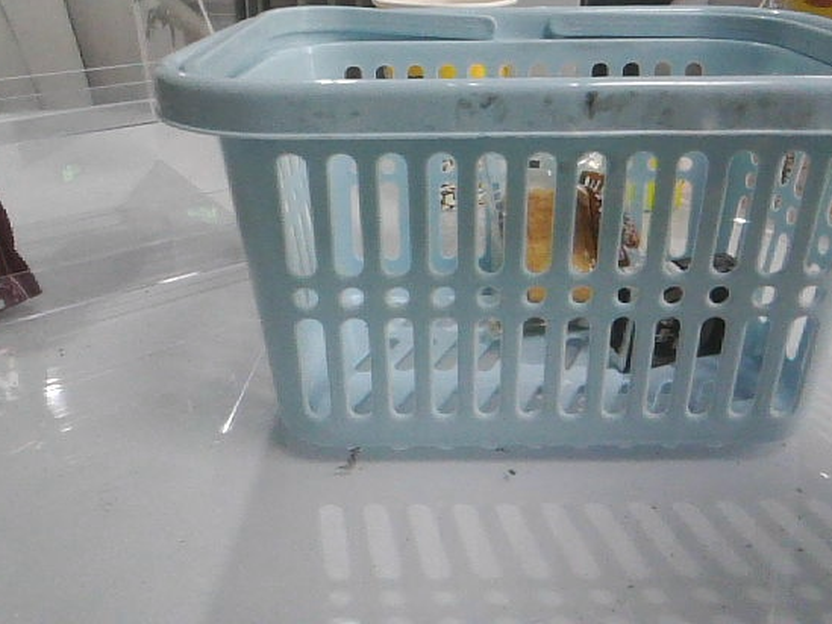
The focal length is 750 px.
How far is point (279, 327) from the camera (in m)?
0.32
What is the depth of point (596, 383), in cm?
33.0
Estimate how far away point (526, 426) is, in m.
0.34
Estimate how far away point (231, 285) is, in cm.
52.2
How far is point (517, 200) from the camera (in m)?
0.29
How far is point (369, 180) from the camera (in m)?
0.29
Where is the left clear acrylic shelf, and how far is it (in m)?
(106, 203), 0.674 m
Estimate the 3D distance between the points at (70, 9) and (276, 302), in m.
1.60
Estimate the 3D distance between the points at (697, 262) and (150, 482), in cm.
26.1
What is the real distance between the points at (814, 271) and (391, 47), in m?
0.28
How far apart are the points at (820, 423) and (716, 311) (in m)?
0.11
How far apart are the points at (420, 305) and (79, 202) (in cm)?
50.2
